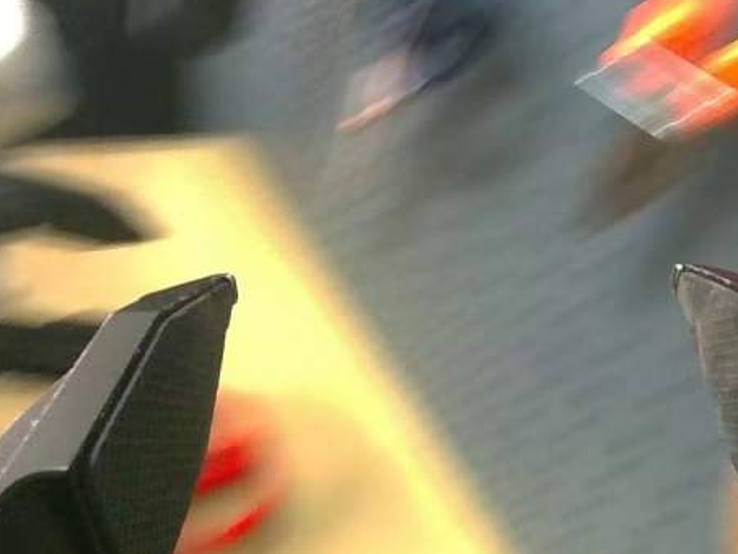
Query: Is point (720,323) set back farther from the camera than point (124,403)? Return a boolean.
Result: True
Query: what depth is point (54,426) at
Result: Approx. 0.066 m.
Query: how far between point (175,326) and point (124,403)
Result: Approx. 0.015 m.
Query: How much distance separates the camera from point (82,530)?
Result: Approx. 0.065 m.
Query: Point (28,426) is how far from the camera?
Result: Approx. 0.067 m.
